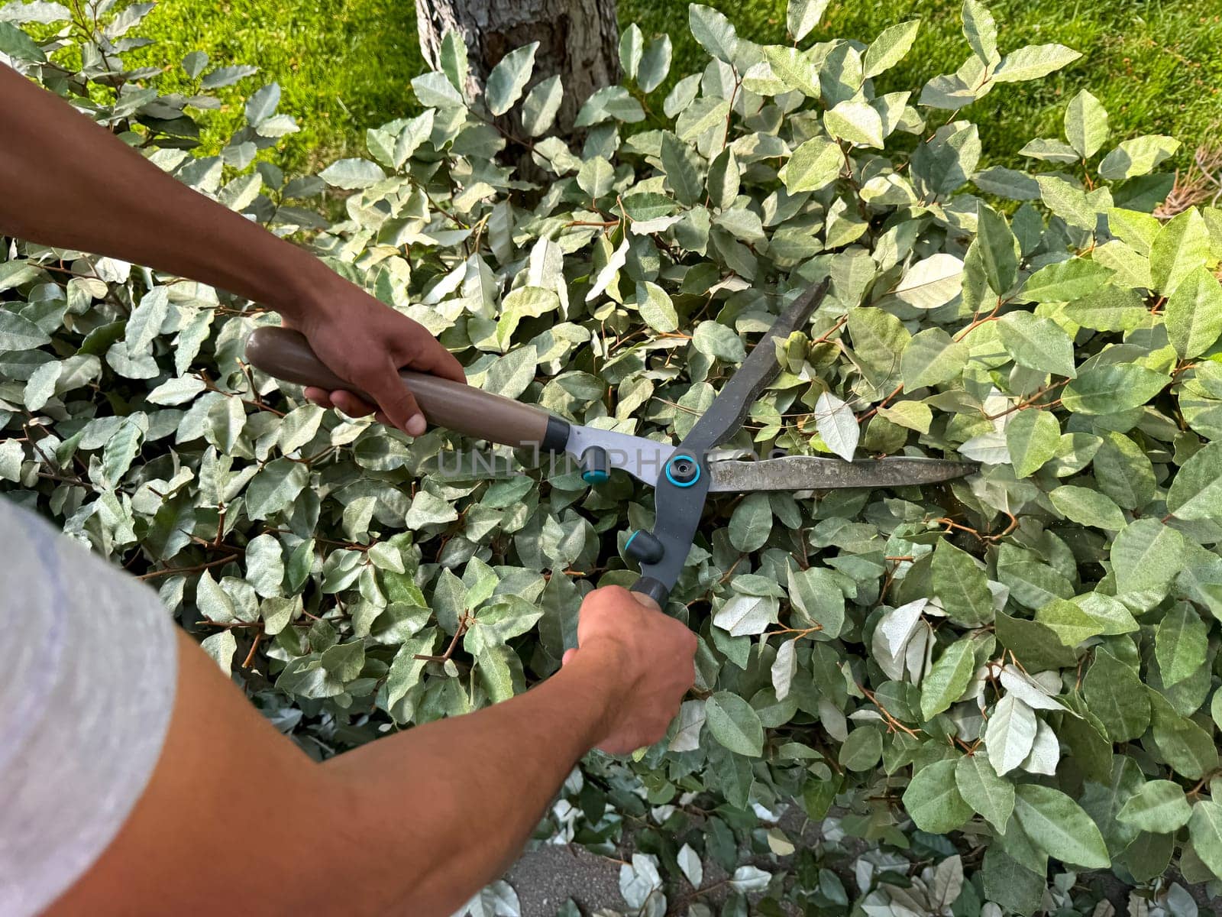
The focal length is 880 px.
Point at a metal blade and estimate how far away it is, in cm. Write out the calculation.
Position in the image: (831, 472)
Opposite edges: (714, 477), (977, 468)
Size in the image = sqrt((977 - 714)^2 + (477 - 468)^2) = 263 px
True size ≈ 20.7 cm
Depth = focal length * true size / size in the image = 880 * 20.7 / 263 = 69.3 cm
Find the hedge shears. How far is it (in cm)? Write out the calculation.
Position in the image: (627, 452)
Opposite edges: (250, 364), (974, 471)
Size in the image = sqrt((974 - 250)^2 + (471 - 364)^2) = 732 px
True size ≈ 58.1 cm
Depth = focal length * true size / size in the image = 880 * 58.1 / 732 = 69.8 cm
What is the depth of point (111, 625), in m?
0.335
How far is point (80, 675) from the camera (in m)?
0.325
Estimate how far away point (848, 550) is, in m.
0.700
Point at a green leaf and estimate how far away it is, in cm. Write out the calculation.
Position in the image: (1112, 388)
Opposite edges: (1061, 397), (1170, 379)
Size in the image = sqrt((1170 - 1061)^2 + (397 - 379)^2) = 110 px
True size ≈ 7.6 cm
Depth = focal length * true size / size in the image = 880 * 7.6 / 110 = 60.8 cm
